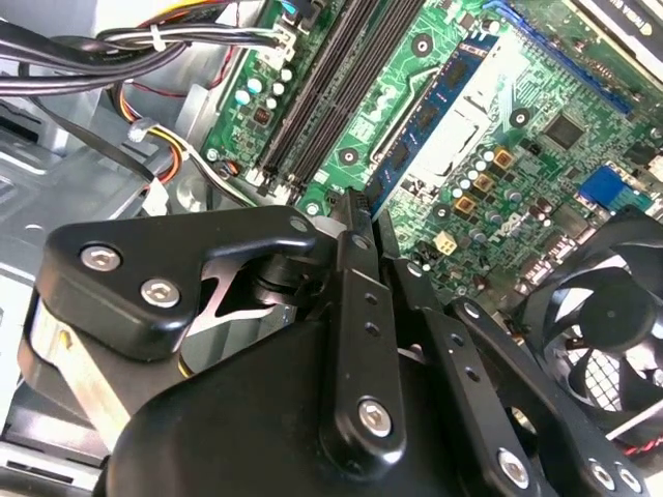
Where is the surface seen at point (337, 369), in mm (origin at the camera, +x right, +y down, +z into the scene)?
(1, 22, 72)

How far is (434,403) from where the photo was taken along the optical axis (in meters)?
0.084

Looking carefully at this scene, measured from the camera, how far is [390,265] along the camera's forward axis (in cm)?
13.2

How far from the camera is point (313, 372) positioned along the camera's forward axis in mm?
78

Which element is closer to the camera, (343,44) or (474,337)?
(474,337)

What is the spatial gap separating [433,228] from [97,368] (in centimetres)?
24.6

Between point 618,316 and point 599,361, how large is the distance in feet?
0.081

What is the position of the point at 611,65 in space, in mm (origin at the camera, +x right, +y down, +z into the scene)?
(126, -80, 181)

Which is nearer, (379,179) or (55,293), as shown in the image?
(55,293)

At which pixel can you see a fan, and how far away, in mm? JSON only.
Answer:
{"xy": [611, 310], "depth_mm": 202}

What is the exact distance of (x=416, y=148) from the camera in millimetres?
155

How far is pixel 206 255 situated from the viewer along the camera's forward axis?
0.089 meters

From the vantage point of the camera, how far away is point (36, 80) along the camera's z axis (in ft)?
0.527

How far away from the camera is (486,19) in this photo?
8.59 inches

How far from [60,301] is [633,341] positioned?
222 mm

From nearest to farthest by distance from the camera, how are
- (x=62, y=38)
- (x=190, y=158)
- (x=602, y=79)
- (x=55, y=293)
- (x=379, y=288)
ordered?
(x=55, y=293), (x=379, y=288), (x=62, y=38), (x=602, y=79), (x=190, y=158)

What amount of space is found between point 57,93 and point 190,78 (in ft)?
0.295

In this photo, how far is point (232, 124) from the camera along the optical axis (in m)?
0.247
